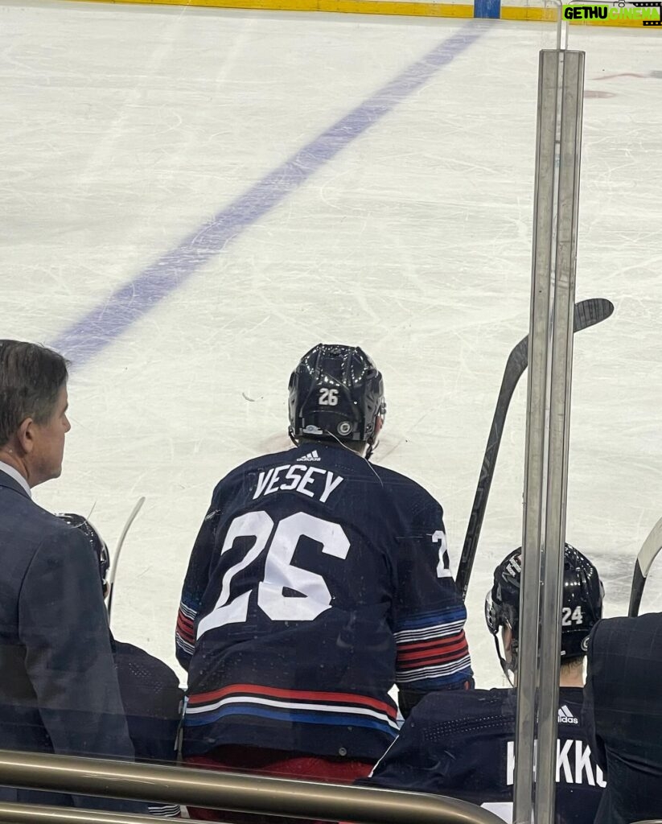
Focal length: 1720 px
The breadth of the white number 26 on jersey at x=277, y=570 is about 1 ft.
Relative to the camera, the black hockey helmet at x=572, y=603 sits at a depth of 13 ft.
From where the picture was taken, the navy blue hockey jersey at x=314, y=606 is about 14 ft away.
